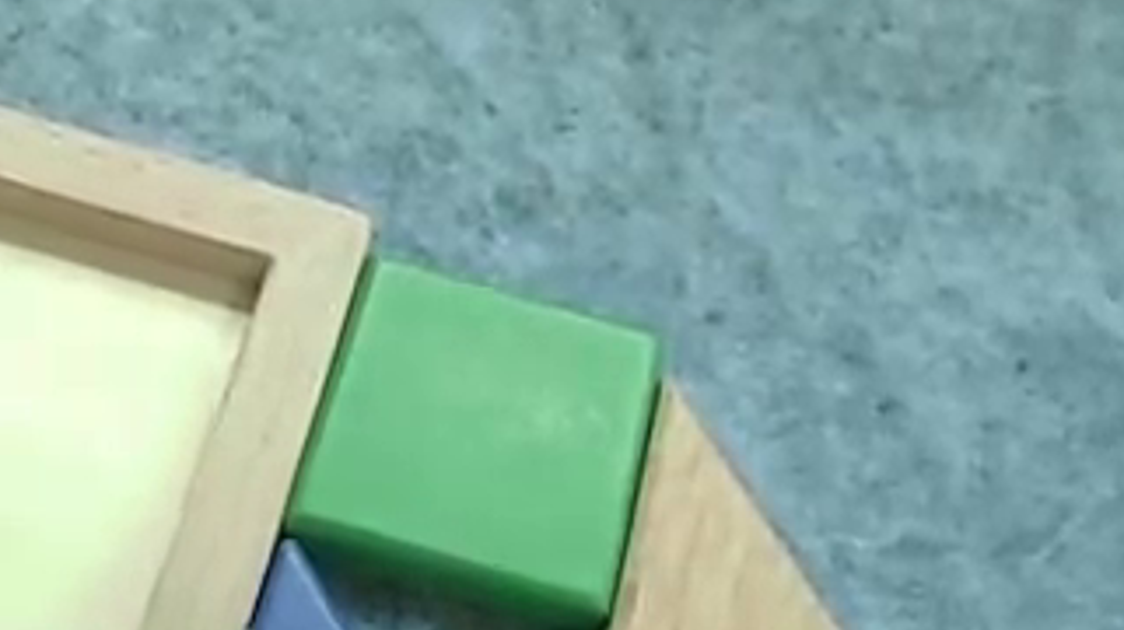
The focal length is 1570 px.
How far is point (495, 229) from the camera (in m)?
0.195
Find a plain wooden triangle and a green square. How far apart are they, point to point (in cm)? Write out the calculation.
Plain wooden triangle: at (719, 617), depth ≈ 16.6 cm
Green square: at (477, 442), depth ≈ 17.2 cm
Gap across the image ≈ 3.1 cm
Depth gap = 17.2 - 16.6 = 0.6 cm
Total distance = √(gap across the image² + depth gap²) = √(3.1² + 0.6²) = 3.2 cm
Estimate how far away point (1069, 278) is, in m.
0.200
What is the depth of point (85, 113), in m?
0.196
